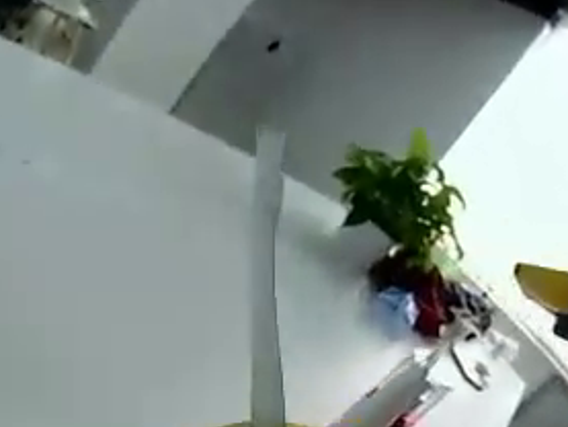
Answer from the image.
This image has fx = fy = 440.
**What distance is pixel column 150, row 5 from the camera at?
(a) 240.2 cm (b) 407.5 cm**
a

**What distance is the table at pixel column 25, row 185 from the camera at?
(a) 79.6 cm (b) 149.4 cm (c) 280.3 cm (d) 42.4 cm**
d

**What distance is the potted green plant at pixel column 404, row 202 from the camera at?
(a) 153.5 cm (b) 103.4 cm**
b

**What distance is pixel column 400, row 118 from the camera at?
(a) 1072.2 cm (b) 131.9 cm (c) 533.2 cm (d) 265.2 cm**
d

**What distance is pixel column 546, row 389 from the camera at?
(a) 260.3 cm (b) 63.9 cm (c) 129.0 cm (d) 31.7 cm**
c

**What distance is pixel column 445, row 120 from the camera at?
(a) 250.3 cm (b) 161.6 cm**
a

